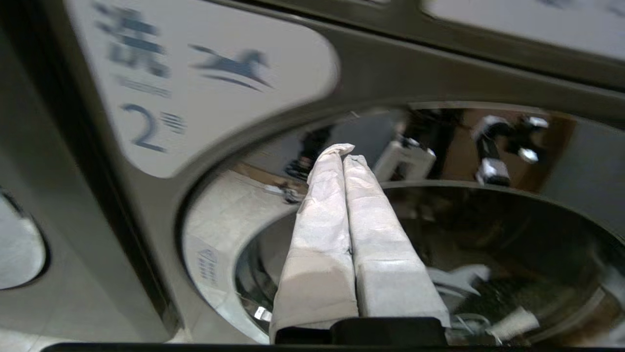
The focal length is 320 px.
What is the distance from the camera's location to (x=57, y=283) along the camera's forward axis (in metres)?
0.50

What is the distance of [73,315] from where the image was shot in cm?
58.2

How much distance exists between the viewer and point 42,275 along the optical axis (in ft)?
1.60
